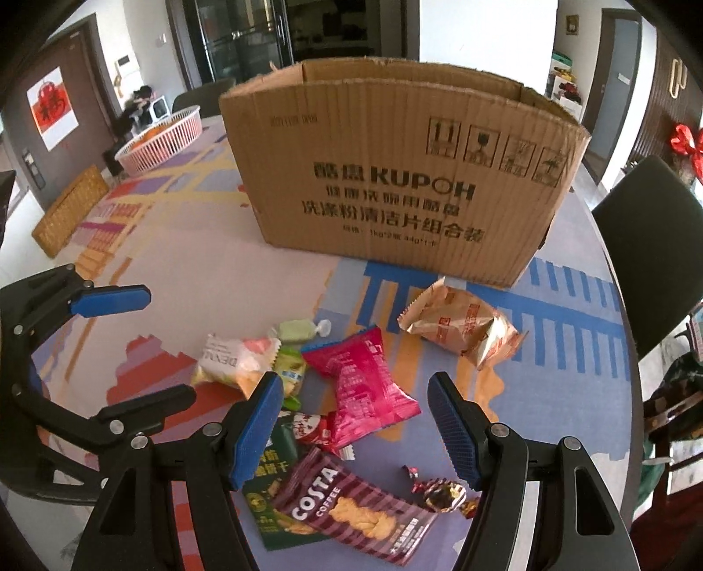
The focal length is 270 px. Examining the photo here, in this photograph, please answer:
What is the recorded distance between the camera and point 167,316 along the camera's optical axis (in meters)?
0.216

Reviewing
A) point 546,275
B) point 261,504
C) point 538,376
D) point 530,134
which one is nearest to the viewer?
point 530,134

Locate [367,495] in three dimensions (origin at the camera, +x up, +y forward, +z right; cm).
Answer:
(-10.4, 11.9, 0.6)

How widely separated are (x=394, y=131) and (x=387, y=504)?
20.3 cm

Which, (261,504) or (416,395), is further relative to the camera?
(416,395)

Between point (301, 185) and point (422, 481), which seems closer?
point (422, 481)

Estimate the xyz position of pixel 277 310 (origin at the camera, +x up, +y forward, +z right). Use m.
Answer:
(-0.007, 0.212, -0.063)

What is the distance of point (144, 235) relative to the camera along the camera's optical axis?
29.4cm

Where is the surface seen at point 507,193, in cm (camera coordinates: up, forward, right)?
(6.4, 13.3, 9.0)

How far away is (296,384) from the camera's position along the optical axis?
168 mm

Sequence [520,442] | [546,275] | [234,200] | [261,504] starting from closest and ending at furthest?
[520,442] → [261,504] → [546,275] → [234,200]

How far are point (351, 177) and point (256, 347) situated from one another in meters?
0.128

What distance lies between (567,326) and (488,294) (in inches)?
3.30

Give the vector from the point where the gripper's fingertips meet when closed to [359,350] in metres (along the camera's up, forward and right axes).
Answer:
(0.007, 0.034, 0.001)

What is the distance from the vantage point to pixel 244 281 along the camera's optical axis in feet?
0.757

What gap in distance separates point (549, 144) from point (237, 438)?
0.187 meters

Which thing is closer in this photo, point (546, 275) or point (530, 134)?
point (530, 134)

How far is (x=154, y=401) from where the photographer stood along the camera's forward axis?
0.301 ft

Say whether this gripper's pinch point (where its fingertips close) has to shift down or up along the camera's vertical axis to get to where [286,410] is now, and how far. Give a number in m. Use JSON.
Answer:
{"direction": "down", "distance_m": 0.032}

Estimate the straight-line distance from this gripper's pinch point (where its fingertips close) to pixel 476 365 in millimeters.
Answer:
70

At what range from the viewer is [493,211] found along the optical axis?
147 mm

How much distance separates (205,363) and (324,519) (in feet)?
0.407

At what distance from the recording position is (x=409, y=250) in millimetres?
203

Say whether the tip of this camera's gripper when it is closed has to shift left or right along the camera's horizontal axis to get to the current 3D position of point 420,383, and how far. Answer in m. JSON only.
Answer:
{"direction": "right", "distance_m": 0.043}

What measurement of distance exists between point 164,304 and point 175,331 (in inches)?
1.64

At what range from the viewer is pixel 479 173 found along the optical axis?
0.129 meters

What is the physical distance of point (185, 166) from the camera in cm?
39.9
